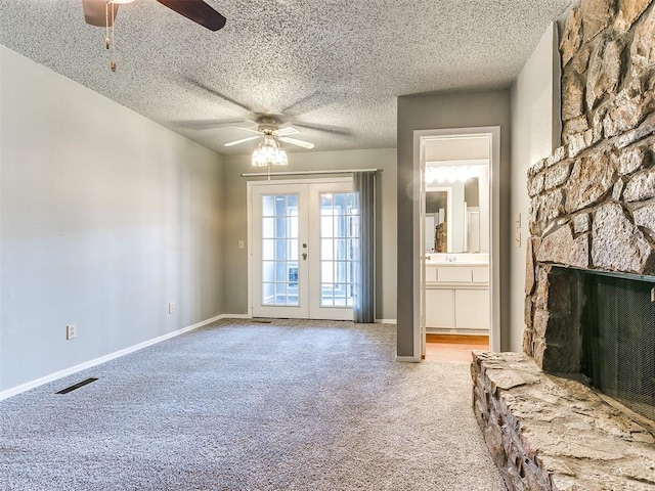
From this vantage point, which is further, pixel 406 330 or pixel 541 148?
pixel 406 330

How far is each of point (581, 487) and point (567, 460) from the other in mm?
137

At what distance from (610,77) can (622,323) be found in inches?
42.7

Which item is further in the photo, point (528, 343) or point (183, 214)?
point (183, 214)

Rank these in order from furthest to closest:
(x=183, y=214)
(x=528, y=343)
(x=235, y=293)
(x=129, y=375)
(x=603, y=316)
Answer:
(x=235, y=293) > (x=183, y=214) > (x=129, y=375) > (x=528, y=343) > (x=603, y=316)

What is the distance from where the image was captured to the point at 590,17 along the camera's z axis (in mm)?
1862

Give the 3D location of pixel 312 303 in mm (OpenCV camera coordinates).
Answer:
(-212, 826, 5309)

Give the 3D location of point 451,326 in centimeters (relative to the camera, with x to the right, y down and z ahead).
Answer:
(145, 95, 433)

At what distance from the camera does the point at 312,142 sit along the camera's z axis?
4832 mm

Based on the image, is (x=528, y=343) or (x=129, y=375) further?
(x=129, y=375)

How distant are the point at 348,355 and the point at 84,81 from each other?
10.8ft

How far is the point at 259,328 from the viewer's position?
15.5 feet

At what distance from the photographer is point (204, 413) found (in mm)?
2260

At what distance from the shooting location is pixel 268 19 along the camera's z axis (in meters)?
2.21

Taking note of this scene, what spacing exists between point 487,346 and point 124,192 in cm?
401

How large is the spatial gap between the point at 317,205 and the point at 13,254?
3444 millimetres

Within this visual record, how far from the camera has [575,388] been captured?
1.77 m

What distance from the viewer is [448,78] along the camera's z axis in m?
2.99

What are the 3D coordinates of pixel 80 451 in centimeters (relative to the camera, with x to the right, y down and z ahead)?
(-123, 102, 185)

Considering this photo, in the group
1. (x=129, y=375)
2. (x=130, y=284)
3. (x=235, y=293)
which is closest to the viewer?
(x=129, y=375)

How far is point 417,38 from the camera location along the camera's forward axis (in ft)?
7.95

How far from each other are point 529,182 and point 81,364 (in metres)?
3.71

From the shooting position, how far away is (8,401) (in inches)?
96.2
